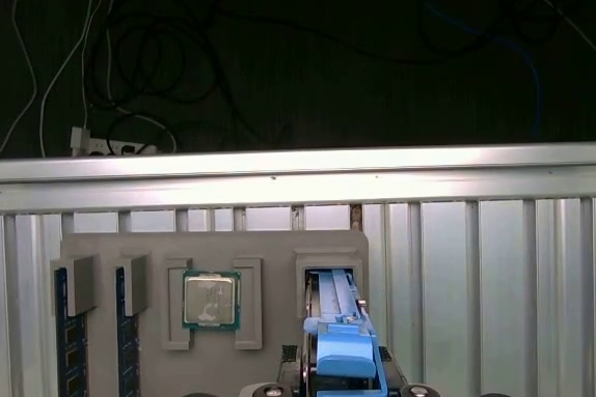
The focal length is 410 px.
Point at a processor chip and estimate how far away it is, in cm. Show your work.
Position in the image: (209, 292)
Opposite edges: (209, 327), (211, 273)
Apparent span = sqrt((211 - 209)^2 + (327 - 273)^2) = 54 px
Actual span: about 3.5 cm
Depth = focal length * actual span / apparent span = 410 * 3.5 / 54 = 26.6 cm
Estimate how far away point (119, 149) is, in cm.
111.3
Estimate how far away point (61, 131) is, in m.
1.127
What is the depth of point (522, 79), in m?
1.122
